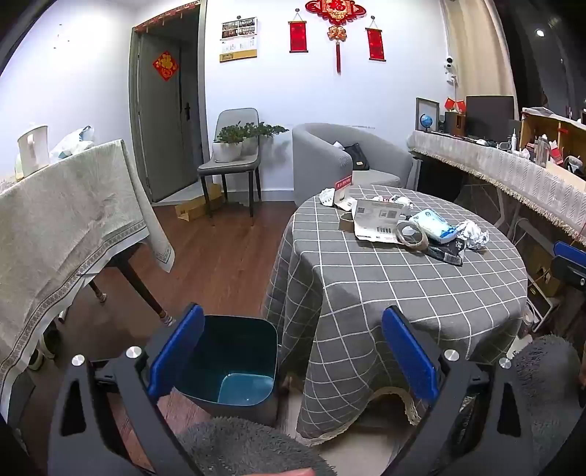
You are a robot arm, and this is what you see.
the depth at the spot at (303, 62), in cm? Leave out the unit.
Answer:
135.7
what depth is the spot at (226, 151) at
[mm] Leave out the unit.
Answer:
1423
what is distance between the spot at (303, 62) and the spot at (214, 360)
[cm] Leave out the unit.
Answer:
197.3
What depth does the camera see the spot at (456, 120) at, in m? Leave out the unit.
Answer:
1.282
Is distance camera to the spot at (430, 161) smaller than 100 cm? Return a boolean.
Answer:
False
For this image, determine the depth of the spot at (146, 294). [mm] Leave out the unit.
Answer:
680
